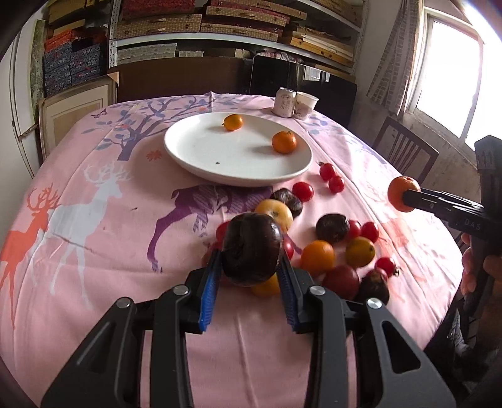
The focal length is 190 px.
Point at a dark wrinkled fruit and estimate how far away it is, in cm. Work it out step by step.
Position in the image: (251, 251)
Endpoints: (249, 286), (255, 212)
Span in the image = √((255 - 249)² + (286 - 212)²) = 74 px
True span ≈ 4.3 cm
Distance from the camera = focal length × true span / span in the image = 190 × 4.3 / 74 = 11.0 cm
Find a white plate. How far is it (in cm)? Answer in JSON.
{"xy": [241, 158], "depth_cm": 32.0}
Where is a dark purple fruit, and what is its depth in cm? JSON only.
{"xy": [332, 227], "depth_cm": 21.4}
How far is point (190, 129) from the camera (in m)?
0.345
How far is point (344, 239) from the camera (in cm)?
22.8
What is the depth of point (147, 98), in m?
0.954
